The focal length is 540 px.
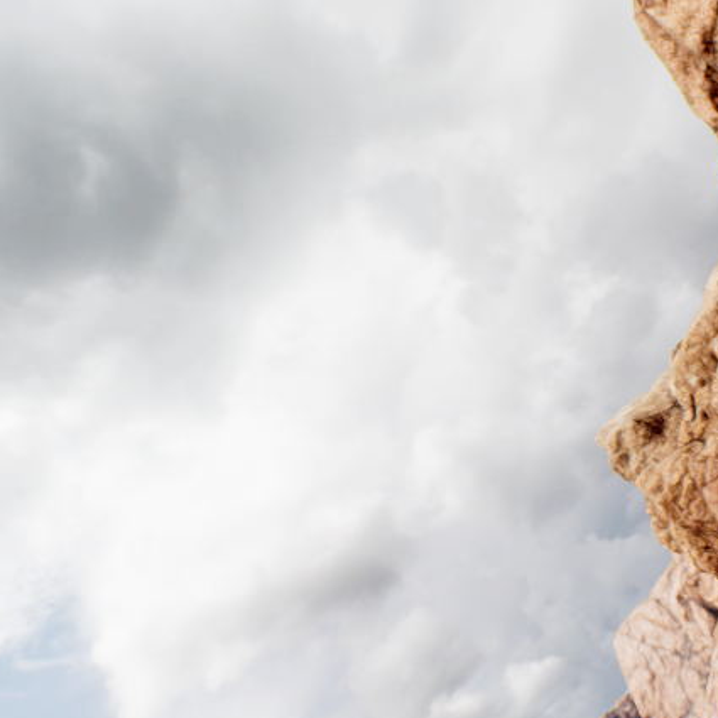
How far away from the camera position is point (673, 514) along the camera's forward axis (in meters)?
55.9

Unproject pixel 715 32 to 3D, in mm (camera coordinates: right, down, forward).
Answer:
(9644, -8577, 13563)

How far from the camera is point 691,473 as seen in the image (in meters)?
54.6

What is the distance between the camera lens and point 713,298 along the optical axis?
58402 millimetres

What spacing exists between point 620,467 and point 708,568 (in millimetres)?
16426

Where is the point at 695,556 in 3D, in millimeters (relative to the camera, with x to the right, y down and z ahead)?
(37472, 21323, 56704)

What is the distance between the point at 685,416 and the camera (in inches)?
2414

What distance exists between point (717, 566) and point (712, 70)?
57.6 metres

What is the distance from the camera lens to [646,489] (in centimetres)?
6271

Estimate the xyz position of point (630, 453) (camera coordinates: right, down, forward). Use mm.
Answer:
(36834, 12287, 68658)

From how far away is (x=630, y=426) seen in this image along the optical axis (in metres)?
68.5

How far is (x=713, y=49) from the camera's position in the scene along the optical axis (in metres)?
14.1

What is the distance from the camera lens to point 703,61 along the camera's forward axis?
588 inches

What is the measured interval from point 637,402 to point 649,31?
222 feet

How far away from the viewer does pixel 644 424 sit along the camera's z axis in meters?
67.3

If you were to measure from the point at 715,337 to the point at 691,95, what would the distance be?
51944 mm
